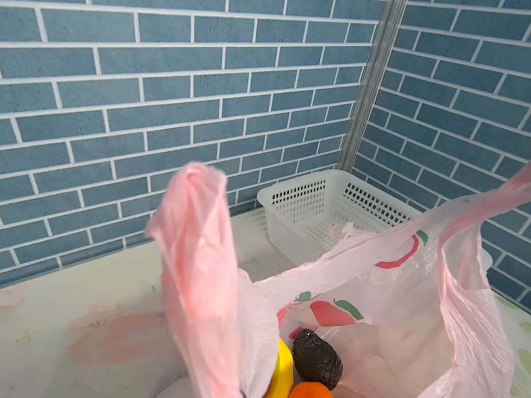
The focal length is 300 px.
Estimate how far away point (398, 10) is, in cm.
68.4
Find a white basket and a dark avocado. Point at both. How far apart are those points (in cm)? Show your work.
White basket: at (320, 200), depth ~ 73.9 cm
Dark avocado: at (317, 359), depth ~ 36.9 cm
Offset across the image ~ 23.9 cm
Depth offset = 73.9 - 36.9 = 37.0 cm
Distance = sqrt(offset across the image**2 + depth offset**2) = sqrt(23.9**2 + 37.0**2) = 44.0 cm
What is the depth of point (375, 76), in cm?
76.0
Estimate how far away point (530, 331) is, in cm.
53.6
